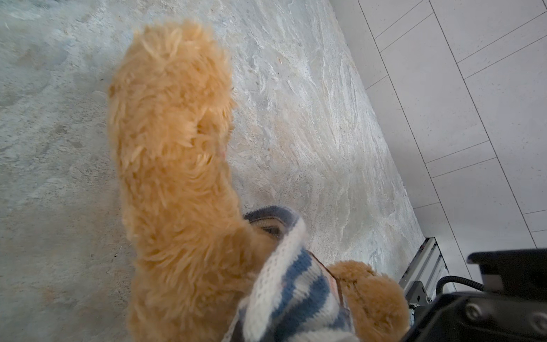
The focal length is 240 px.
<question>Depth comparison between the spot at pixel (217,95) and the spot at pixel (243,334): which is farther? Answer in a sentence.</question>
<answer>I'd go with the spot at pixel (217,95).</answer>
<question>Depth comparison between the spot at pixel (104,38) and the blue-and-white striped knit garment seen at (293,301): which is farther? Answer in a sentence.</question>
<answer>I'd go with the spot at pixel (104,38).</answer>
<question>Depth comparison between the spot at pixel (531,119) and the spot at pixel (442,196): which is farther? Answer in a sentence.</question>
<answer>I'd go with the spot at pixel (442,196).</answer>
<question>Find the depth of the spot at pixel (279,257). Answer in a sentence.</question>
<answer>It's roughly 0.08 metres from the lens.</answer>
